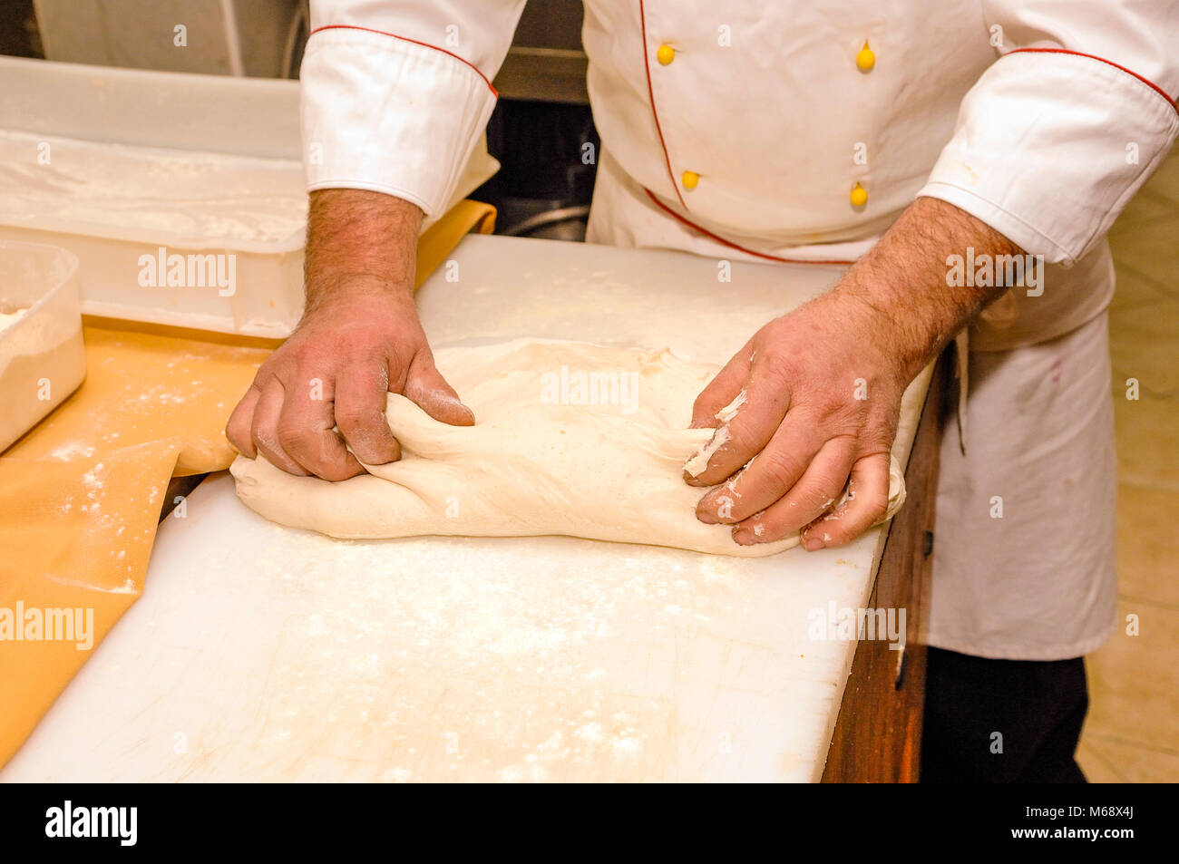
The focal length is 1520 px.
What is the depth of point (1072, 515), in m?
1.21
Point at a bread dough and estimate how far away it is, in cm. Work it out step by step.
Pixel: (531, 454)
Edge pixels: (239, 482), (895, 463)
Apparent size = √((895 − 239)² + (482 − 463)²) = 656 px
Real size ≈ 40.0 cm
Distance from the camera = focal length × real size / apparent size = 1520 × 40.0 / 656 = 92.7 cm
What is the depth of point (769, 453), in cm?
87.7
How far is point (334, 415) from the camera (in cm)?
93.4
